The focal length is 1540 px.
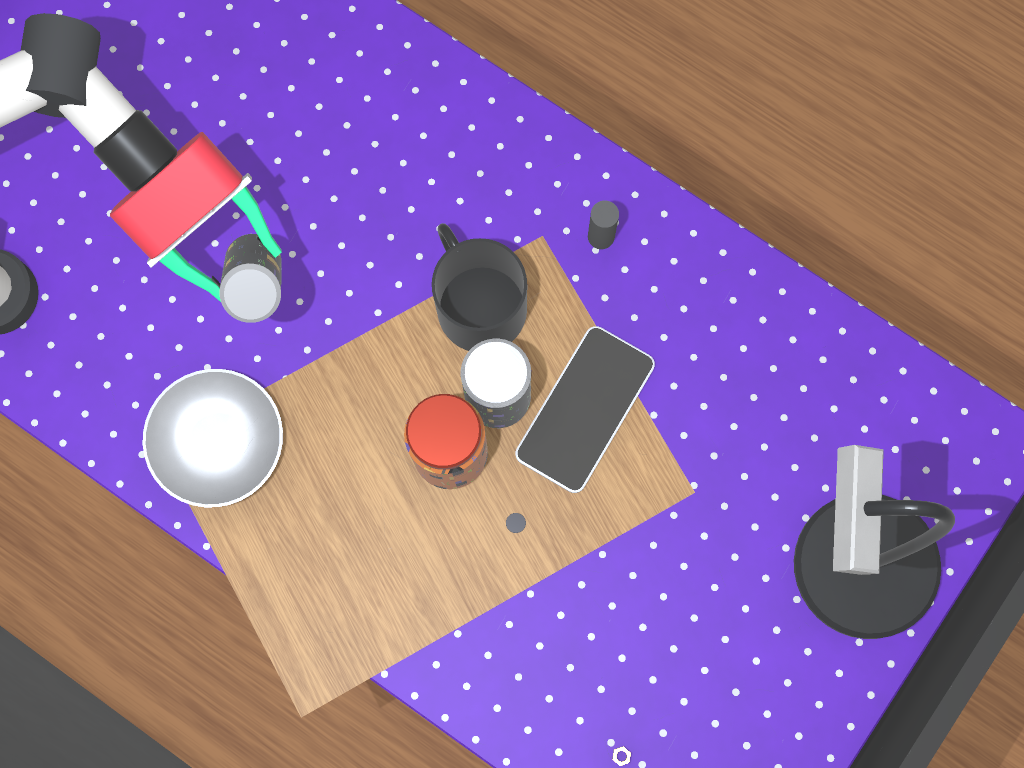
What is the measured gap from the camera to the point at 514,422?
153.2 centimetres

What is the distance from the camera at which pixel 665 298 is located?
1.569 metres

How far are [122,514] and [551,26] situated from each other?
1.065 m

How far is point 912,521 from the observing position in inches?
59.25

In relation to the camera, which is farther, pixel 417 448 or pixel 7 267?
pixel 7 267

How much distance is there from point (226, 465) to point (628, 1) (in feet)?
4.481

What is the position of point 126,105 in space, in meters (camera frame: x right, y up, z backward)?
(-0.334, 0.241, -1.332)

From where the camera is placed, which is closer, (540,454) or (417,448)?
(417,448)

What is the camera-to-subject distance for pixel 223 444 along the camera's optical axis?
153.9cm

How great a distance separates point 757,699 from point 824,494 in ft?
0.697

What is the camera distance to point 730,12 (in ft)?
8.473

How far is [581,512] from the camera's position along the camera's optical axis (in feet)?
5.009

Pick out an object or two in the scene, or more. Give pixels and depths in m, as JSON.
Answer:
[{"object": "can", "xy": [497, 382], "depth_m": 1.429}, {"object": "phone", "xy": [585, 409], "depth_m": 1.538}]

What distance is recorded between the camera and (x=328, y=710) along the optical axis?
2.364m

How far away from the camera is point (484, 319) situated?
61.49 inches

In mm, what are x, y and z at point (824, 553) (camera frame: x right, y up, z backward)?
(305, -165, -1499)

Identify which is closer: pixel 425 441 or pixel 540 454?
pixel 425 441

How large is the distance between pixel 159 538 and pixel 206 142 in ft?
3.935
